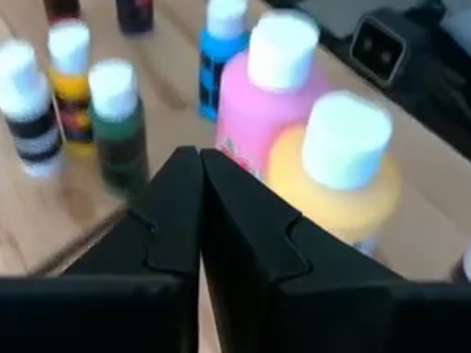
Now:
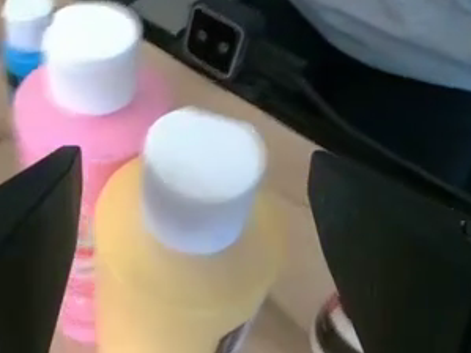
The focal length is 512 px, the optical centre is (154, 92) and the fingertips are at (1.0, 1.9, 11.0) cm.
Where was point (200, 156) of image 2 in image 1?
[348, 124]
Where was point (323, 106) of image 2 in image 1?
out of view
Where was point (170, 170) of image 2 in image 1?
[325, 129]
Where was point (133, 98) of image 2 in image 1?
[304, 82]
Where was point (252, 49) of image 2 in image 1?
[413, 61]
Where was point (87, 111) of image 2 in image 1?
[272, 87]
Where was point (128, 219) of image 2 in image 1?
[291, 161]
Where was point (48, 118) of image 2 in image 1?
[246, 90]
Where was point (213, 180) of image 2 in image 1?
[354, 140]
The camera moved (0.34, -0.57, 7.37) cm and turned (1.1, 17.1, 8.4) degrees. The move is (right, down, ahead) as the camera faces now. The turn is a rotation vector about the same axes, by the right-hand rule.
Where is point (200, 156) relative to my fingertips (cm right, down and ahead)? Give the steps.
In image 1: (348, 124)
Lens distortion: small
Without the rotation = (348, 124) rotated by (-1.1, -17.1, -8.4) degrees = (190, 115)
Shift in y = 115 − 156 = -41 px
Pixels from centre = 115 − 92 = 23 px
Depth = (focal length × move down − pixels from centre × move ahead) ÷ shift = (512 × (-0.57) − 23 × 7.37) ÷ (-41) = (-291.84 − 169.51) ÷ (-41) = -461.35 ÷ (-41) = 11.3 cm
Right of the camera = (x − centre x) × depth ÷ focal length = (200 − 154) × 11.3 ÷ 512 = 1.0 cm
Down from the camera = (y − centre y) × depth ÷ focal length = (156 − 92) × 11.3 ÷ 512 = 1.4 cm
Offset = (right, down, depth) − fingertips = (1.0, 1.4, 11.3) − (1.0, 1.9, 11.0) = (0.0, -0.5, 0.3) cm
Between the fingers? yes
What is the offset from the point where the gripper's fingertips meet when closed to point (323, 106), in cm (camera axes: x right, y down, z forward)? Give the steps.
In image 1: out of view, so can't triangulate
Estimated depth ≈ 34.2 cm
Right of the camera = (x − centre x) × depth ÷ focal length = (323 − 154) × 34.2 ÷ 512 = 11.3 cm
Down from the camera = (y − centre y) × depth ÷ focal length = (106 − 92) × 34.2 ÷ 512 = 0.9 cm
Offset = (right, down, depth) − fingertips = (11.3, 0.9, 34.2) − (1.0, 1.9, 11.0) = (10.3, -1.0, 23.2) cm
Between the fingers? no
